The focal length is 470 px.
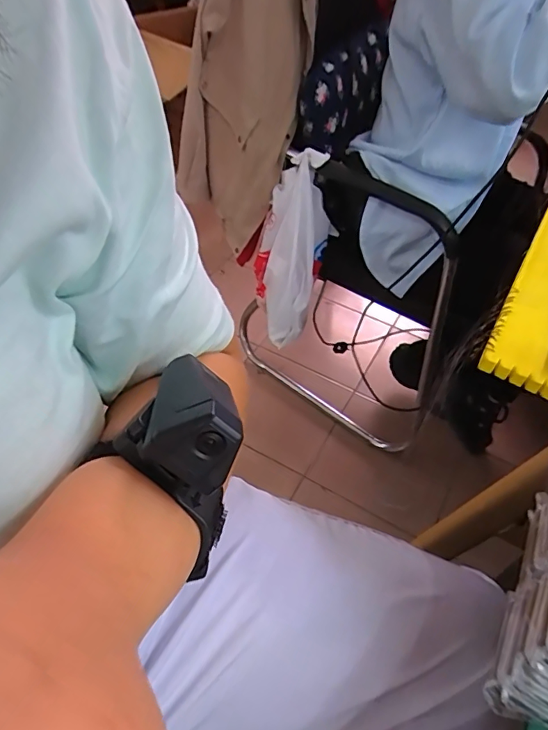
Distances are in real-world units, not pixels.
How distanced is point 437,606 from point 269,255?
0.80m

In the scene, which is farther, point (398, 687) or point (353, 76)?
point (353, 76)

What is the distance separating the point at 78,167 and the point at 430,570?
1.355 feet

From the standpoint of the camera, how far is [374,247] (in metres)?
0.97

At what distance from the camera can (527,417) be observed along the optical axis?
4.173 ft

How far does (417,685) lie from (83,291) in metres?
0.38

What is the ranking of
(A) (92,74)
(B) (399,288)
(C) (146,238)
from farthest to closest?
1. (B) (399,288)
2. (C) (146,238)
3. (A) (92,74)

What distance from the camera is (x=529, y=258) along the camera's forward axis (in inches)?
19.07

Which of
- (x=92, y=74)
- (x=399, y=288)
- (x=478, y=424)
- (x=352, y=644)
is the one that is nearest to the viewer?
(x=92, y=74)

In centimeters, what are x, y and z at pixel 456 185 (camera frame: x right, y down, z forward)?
(34.0, -33.3, 88.1)

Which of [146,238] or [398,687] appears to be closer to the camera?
[146,238]

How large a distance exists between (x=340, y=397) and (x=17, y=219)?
1.33m

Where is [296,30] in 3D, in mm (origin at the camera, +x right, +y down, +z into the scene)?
(42, -619, 876)

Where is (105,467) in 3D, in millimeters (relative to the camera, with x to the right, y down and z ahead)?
(-66, 40, 185)

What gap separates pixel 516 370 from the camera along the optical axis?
0.35 meters

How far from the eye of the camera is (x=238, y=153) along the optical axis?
97.7cm

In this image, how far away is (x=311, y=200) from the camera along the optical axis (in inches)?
39.30

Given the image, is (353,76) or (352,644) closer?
(352,644)

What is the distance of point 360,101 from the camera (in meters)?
1.06

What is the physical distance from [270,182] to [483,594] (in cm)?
84.3

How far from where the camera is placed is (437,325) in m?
1.00

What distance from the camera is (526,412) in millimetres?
1271

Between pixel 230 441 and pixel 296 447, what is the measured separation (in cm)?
119.4
